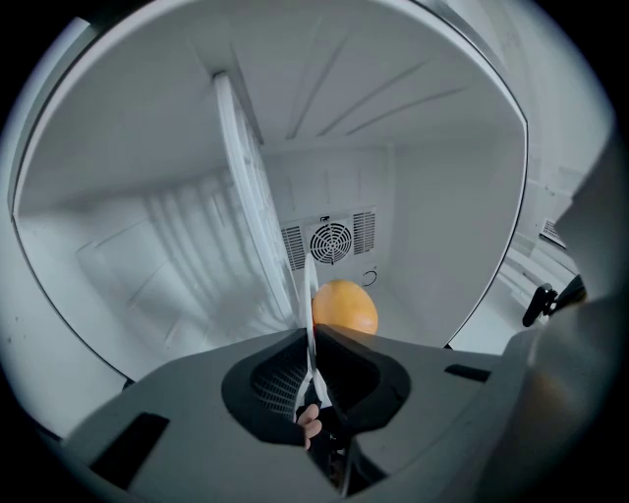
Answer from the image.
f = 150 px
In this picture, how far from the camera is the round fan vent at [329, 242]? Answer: Roughly 10 in from the viewpoint.
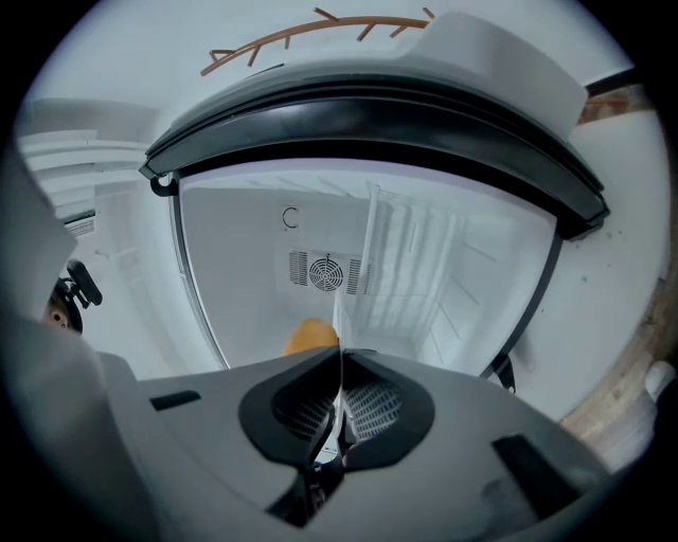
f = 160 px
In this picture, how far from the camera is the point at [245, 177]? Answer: Roughly 5 in from the viewpoint.
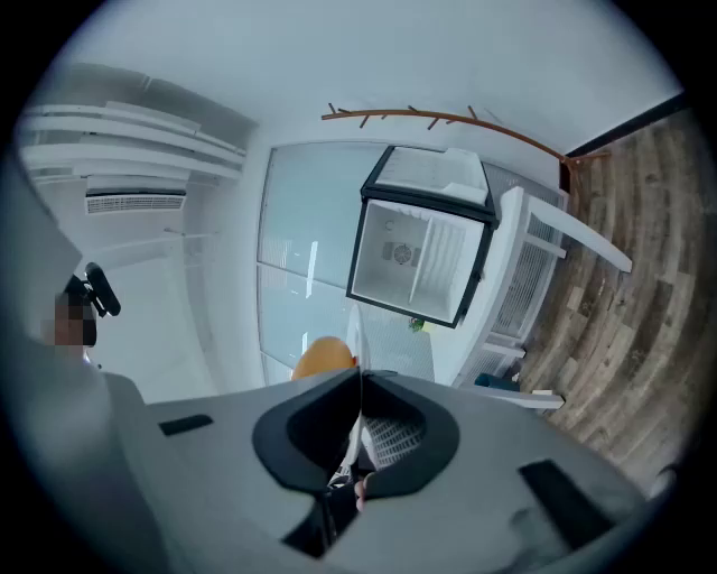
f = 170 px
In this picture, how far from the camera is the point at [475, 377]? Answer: Roughly 40 in from the viewpoint.
